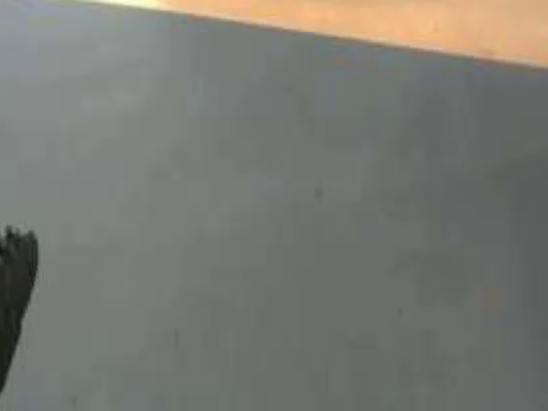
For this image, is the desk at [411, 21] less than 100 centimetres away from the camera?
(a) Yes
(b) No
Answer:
(a)
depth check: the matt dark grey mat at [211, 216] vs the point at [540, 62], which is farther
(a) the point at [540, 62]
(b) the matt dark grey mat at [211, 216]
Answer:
(a)
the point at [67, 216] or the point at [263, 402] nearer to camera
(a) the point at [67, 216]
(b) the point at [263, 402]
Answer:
(b)
